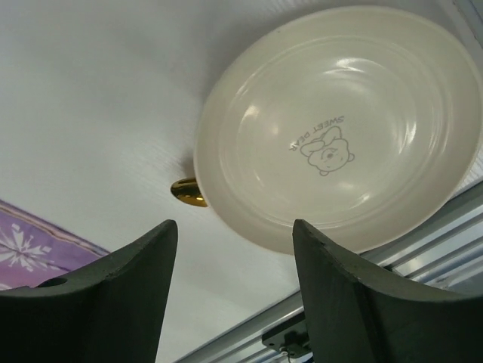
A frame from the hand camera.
After turning this image 90 degrees to the right, is the white plate near 341,125 in the top or bottom half?
bottom
Swinging the camera left or right: which one points it more away from the white plate near 341,125?
left
